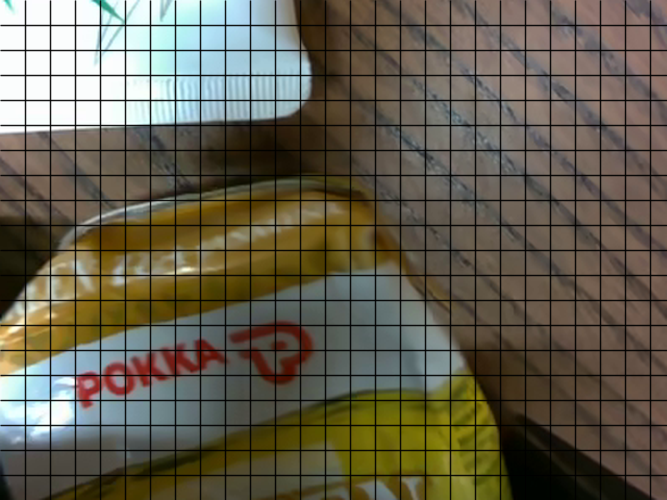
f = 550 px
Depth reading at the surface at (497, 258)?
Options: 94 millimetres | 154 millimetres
94 millimetres
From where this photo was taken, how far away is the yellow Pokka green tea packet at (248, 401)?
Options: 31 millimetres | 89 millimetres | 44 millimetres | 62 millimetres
62 millimetres
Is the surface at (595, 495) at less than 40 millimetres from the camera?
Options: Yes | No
No
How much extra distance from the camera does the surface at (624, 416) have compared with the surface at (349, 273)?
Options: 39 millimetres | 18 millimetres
39 millimetres
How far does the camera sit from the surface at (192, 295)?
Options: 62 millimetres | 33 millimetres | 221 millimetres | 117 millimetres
62 millimetres
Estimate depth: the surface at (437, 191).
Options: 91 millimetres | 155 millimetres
91 millimetres
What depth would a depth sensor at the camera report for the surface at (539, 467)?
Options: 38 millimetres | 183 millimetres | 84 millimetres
84 millimetres
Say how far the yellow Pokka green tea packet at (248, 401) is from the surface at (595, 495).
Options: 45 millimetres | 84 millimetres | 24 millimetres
45 millimetres
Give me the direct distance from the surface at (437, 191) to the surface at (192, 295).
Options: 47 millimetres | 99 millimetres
47 millimetres
